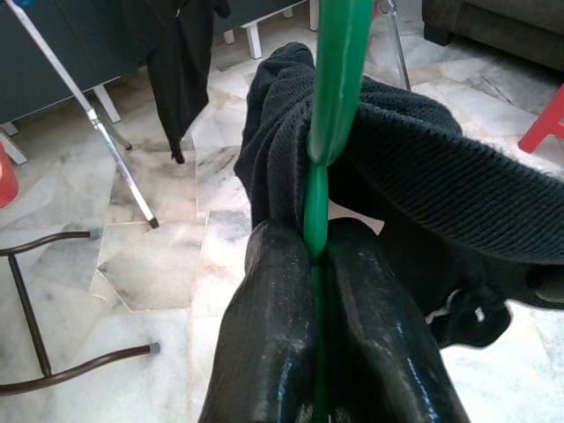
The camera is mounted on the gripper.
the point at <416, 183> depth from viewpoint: 7 cm.
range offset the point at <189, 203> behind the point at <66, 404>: 34 cm.
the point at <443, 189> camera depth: 7 cm.
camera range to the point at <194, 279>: 101 cm.
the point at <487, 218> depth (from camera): 7 cm.
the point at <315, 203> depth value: 8 cm.
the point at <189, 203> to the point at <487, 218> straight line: 117 cm.
